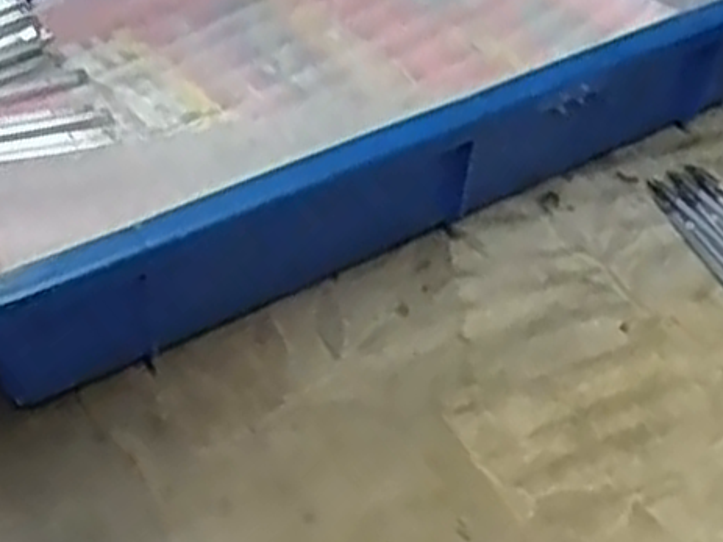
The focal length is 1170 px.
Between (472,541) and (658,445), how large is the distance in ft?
0.273

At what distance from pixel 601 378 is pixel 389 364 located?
3.32 inches

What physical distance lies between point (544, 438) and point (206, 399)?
12.9 cm

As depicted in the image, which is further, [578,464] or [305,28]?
[305,28]

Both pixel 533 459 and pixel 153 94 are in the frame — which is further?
pixel 153 94

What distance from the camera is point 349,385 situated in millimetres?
459

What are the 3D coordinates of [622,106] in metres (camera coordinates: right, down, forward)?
(0.119, -0.075, 0.528)

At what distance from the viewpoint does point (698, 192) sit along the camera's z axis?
20.97 inches

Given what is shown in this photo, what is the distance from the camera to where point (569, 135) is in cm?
52.1

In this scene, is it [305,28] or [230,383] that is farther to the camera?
[305,28]

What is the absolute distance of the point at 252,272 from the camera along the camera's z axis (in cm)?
44.6

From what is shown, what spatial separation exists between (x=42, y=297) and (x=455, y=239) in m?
0.199

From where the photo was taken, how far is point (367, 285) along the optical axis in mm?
493

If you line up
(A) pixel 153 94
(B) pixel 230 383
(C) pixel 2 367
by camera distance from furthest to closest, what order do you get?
(A) pixel 153 94, (B) pixel 230 383, (C) pixel 2 367

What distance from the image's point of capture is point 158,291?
1.371 ft

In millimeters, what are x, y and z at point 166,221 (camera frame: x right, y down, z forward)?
(-68, -18, 407)

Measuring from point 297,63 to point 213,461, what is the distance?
23.0 cm

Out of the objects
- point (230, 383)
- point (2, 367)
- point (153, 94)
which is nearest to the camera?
point (2, 367)

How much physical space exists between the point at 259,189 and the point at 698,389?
19.1cm

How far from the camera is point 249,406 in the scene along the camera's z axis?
44.7 cm

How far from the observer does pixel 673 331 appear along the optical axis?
0.483 meters

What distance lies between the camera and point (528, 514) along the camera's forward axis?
421 mm

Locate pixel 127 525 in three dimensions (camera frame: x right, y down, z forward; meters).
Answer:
(-0.080, 0.087, 0.404)
